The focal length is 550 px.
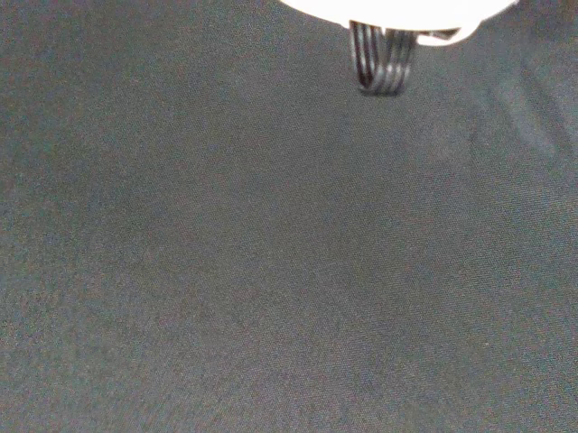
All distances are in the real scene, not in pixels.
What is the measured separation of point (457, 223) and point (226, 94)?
0.11 meters

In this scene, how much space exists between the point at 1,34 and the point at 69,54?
3.1 centimetres

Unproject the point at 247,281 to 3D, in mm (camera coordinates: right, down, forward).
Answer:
(-18, 27, 228)

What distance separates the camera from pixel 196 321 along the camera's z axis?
0.23 metres

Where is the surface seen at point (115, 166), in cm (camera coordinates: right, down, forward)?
(-7.4, -2.1, 23.2)

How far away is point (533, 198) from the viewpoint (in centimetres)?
23.0

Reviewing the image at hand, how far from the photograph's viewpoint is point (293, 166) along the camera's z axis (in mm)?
232

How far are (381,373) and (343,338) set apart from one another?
20 millimetres

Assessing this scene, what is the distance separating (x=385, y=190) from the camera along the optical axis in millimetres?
231

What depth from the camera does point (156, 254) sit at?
0.752 ft

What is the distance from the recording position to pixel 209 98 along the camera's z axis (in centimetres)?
23.4

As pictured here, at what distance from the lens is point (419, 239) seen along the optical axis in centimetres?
22.9

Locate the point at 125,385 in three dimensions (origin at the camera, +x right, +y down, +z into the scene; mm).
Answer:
(-67, 68, 225)

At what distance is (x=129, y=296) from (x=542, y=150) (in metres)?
0.18

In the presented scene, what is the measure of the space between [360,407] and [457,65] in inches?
5.81

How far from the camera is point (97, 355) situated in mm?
226

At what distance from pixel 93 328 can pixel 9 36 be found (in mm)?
129

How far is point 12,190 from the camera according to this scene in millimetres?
231
